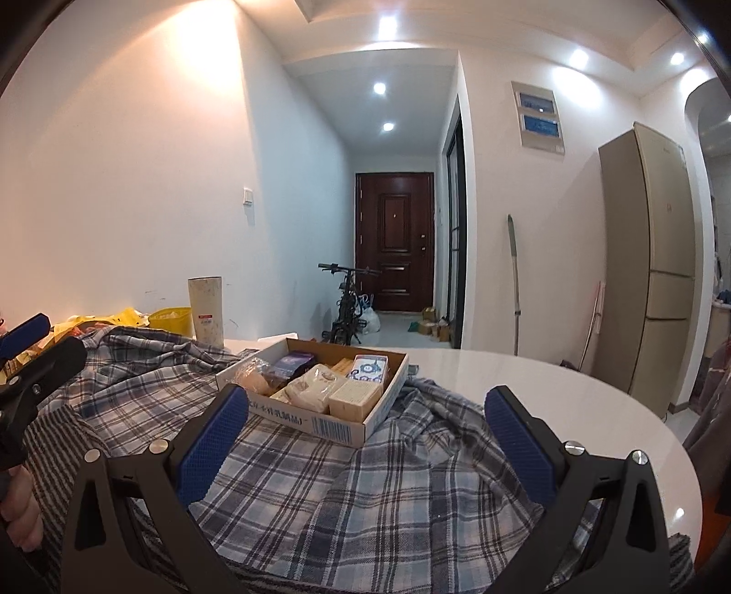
Question: I'd like the distance from the camera to pixel x=576, y=132. Answer in feet. Round it. Number only.
Answer: 4

Question: Depth estimate for pixel x=339, y=268, please. Answer in feet. Round it. Number only.
Answer: 7

Question: Along the camera's viewing axis, how much farther is pixel x=363, y=298 than pixel x=477, y=122? Answer in feet. Round it. Number only.
Answer: 6

Question: Pixel x=413, y=155 or pixel x=208, y=230, which one's closer?
Answer: pixel x=208, y=230

Question: Give the depth of pixel x=580, y=318 relative to the camera. Answer in feet. Round it. Number only.
Answer: 5

Question: distance between pixel x=576, y=132 and pixel x=580, y=318? Answer in feet. Round it. Number only.
Answer: 4

Question: Pixel x=477, y=122 and pixel x=363, y=298: distance? Answer in feet. Round it. Number only.
Answer: 7

